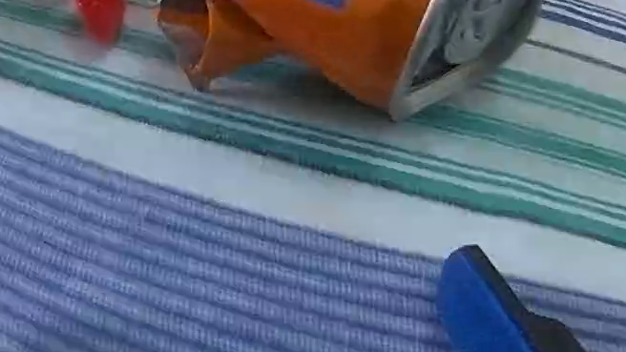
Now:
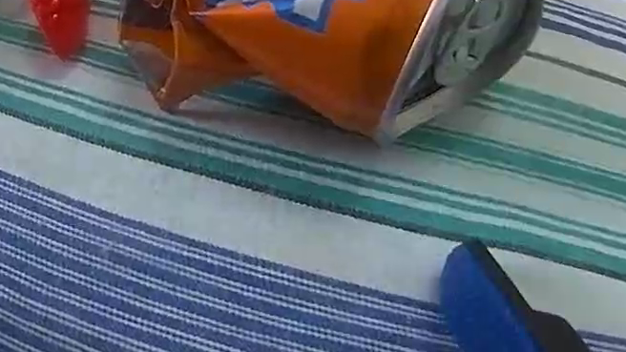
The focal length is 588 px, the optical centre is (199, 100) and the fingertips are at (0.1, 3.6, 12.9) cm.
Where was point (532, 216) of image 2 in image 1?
[534, 187]
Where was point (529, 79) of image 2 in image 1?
[532, 66]
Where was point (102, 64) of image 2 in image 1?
[138, 48]
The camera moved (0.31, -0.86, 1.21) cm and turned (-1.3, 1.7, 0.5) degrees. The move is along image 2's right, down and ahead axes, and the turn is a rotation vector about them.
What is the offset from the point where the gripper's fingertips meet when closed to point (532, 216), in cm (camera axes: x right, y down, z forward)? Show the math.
Same point in image 1: (534, 187)
Lens distortion: too large to triangulate
Depth ≈ 11.7 cm
Right of the camera ≈ 7.6 cm
Down from the camera ≈ 2.7 cm
From the fingertips = (right, down, depth) − fingertips = (7.6, 2.7, 11.7) − (0.1, 3.6, 12.9) = (7.5, -0.9, -1.2) cm
Between the fingers? no
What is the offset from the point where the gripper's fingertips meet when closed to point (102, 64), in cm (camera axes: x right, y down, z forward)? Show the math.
Same point in image 1: (138, 48)
Lens distortion: small
With the camera's turn undone = (138, 48) rotated by (1.3, -1.7, -0.5) degrees = (120, 35)
Parallax in y = 35 − 64 = -29 px
Pixels from centre = 35 − 100 = -65 px
Depth = (focal length × move down − pixels from centre × move ahead) ÷ parallax = (588 × (-0.86) − (-65) × 1.21) ÷ (-29) = (-505.68 − (-78.65)) ÷ (-29) = -427.03 ÷ (-29) = 14.7 cm
Right of the camera = (x − centre x) × depth ÷ focal length = (102 − 199) × 14.7 ÷ 588 = -2.4 cm
Down from the camera = (y − centre y) × depth ÷ focal length = (64 − 100) × 14.7 ÷ 588 = -0.9 cm
From the fingertips = (right, down, depth) − fingertips = (-2.4, -0.9, 14.7) − (0.1, 3.6, 12.9) = (-2.5, -4.5, 1.8) cm
Between the fingers? no
